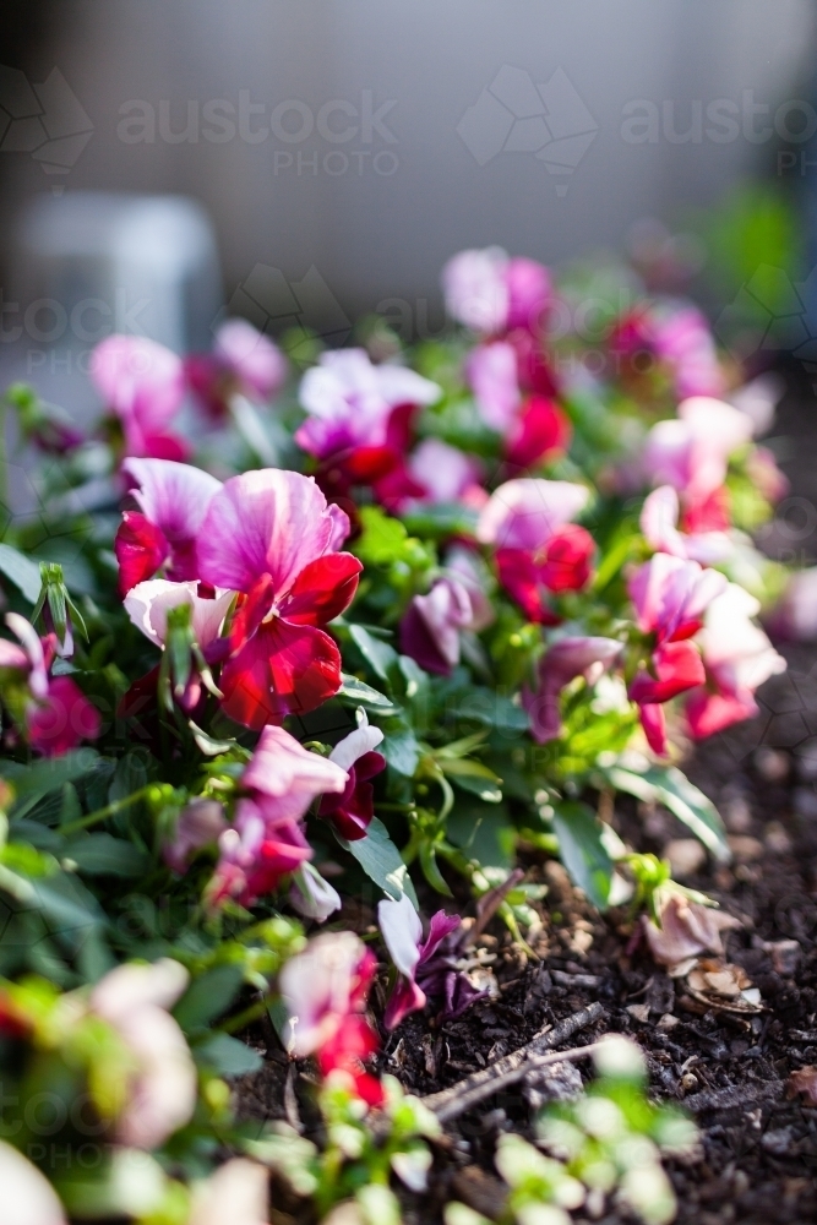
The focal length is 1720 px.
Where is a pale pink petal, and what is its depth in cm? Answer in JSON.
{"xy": [263, 529], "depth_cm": 31.5}
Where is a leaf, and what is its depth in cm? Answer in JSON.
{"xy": [675, 801], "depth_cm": 39.1}
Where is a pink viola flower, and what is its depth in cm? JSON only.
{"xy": [278, 591], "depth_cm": 31.9}
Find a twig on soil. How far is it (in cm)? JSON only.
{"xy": [513, 1066], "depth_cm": 33.1}
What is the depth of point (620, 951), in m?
0.37
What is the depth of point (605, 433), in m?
0.53
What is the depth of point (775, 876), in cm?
40.7
